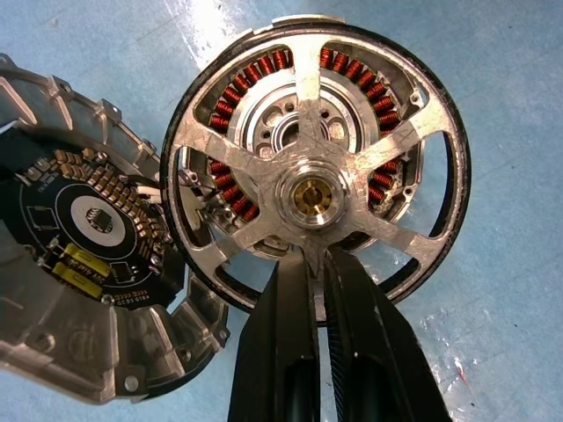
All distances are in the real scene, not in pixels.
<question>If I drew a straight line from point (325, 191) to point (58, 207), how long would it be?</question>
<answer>Somewhere around 6.8cm.</answer>
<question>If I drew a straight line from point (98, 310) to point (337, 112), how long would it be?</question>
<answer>Somewhere around 8.8cm.</answer>
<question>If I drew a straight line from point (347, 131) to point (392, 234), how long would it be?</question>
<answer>Somewhere around 3.9cm.</answer>
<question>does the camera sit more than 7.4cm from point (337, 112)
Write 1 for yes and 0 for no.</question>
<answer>1</answer>
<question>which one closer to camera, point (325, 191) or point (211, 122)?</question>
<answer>Point (325, 191).</answer>
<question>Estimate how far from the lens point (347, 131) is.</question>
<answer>Point (347, 131) sits about 11.3cm away.</answer>
